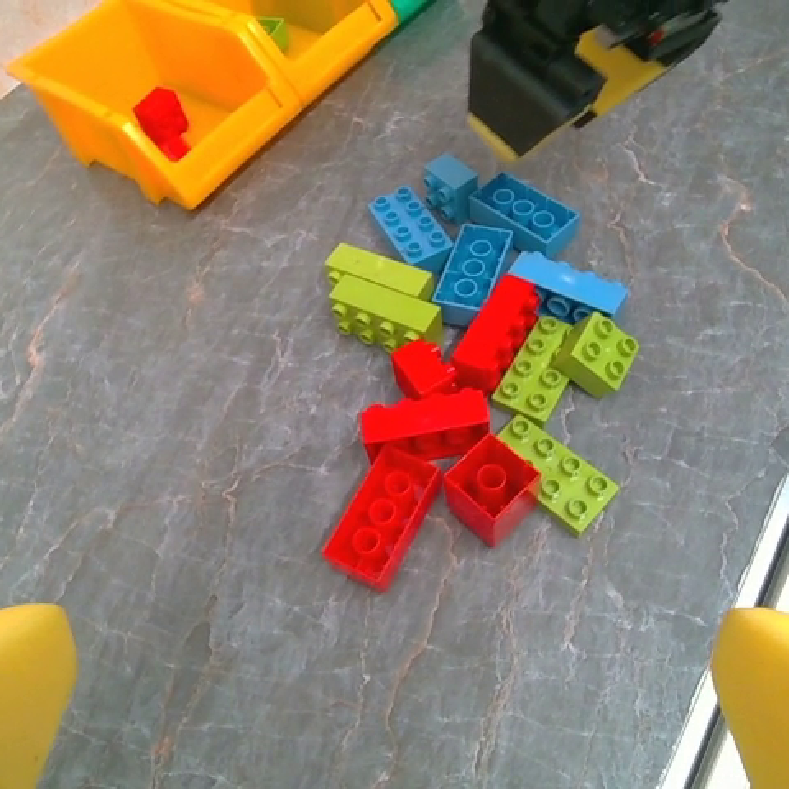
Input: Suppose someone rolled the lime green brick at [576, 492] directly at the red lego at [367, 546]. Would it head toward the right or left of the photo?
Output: left
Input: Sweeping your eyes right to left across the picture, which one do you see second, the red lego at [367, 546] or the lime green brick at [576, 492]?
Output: the red lego
